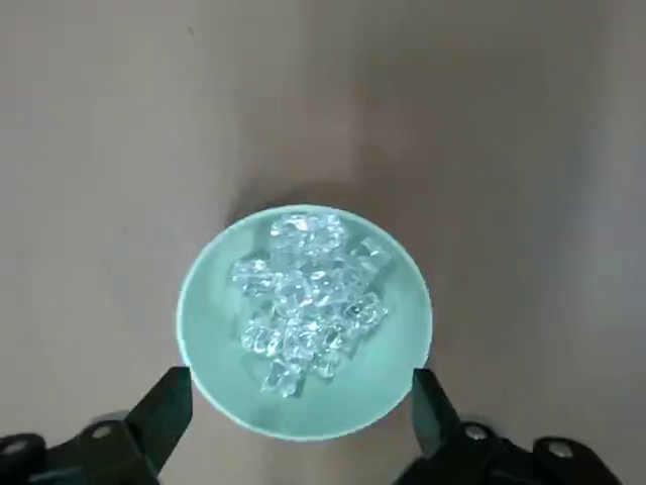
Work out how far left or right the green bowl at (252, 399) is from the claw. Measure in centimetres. 3.6 cm to the left
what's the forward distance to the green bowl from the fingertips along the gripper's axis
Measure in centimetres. 7.3 cm
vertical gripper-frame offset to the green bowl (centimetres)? 5.0 cm down
